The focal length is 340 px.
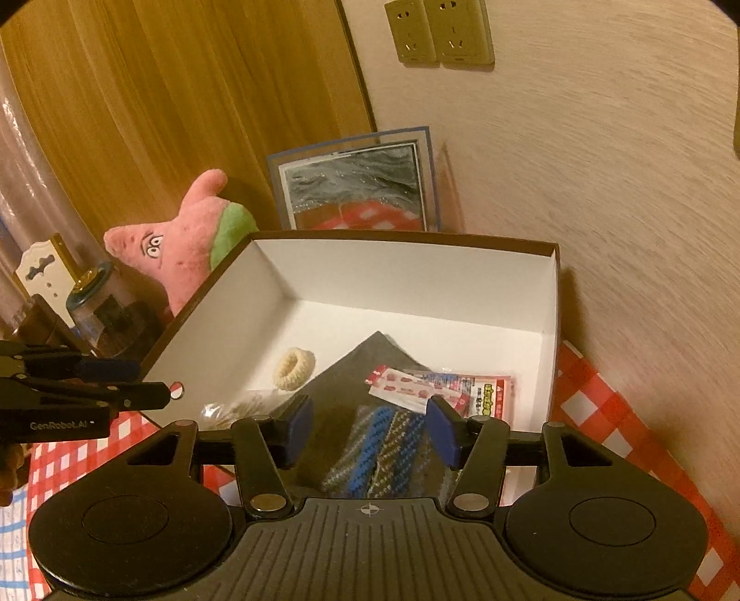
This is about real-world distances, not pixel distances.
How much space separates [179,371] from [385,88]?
0.459 metres

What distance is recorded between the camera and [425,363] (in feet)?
1.130

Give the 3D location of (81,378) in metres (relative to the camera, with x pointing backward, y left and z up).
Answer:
(-0.185, 0.210, -0.043)

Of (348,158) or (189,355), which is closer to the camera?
(189,355)

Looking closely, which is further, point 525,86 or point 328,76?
point 328,76

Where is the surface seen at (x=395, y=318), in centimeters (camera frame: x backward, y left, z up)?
(-39.5, -2.9, 0.2)

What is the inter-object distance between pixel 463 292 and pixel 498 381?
9.3cm

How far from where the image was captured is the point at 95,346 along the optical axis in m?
0.408

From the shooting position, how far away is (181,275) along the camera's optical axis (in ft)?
1.349

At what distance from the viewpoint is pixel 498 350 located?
331mm

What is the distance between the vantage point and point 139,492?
51mm

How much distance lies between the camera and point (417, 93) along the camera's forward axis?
36.1 cm

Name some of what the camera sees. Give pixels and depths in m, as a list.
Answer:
- plush [181,250]: 0.401 m

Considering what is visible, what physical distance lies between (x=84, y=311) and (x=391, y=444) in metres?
0.447

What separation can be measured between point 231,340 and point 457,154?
34.5 centimetres

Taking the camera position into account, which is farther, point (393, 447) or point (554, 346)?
point (393, 447)

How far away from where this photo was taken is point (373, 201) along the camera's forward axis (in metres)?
0.409

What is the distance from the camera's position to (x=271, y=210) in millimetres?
540
